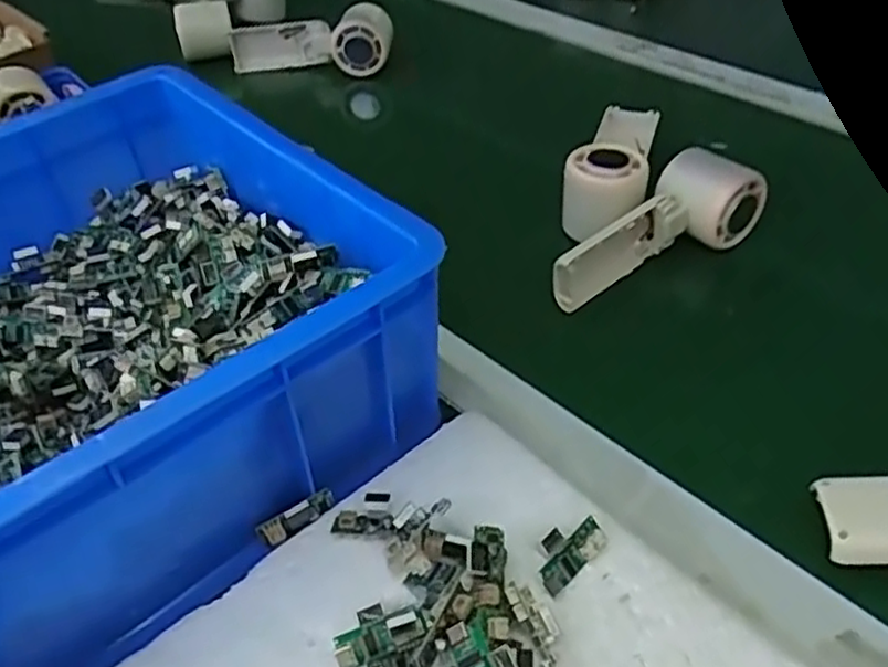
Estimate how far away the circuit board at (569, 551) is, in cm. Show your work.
Endpoints: (596, 521), (541, 577)
Physical size ≈ 3.6 cm
Apparent size = √((596 − 541)² + (577 − 521)²) = 78 px
Focal length ≈ 780 px
Depth = focal length × physical size ÷ apparent size = 780 × 3.6 ÷ 78 = 36.0 cm
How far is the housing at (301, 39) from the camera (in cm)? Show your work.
Endpoints: (233, 65), (394, 33)
Physical size ≈ 16.9 cm
Apparent size = √((394 − 233)² + (65 − 33)²) = 164 px
Depth = focal length × physical size ÷ apparent size = 780 × 16.9 ÷ 164 = 80.4 cm
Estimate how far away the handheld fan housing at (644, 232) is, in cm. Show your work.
Endpoints: (568, 313), (740, 163)
Physical size ≈ 14.9 cm
Apparent size = √((740 − 568)² + (313 − 163)²) = 228 px
Depth = focal length × physical size ÷ apparent size = 780 × 14.9 ÷ 228 = 51.0 cm
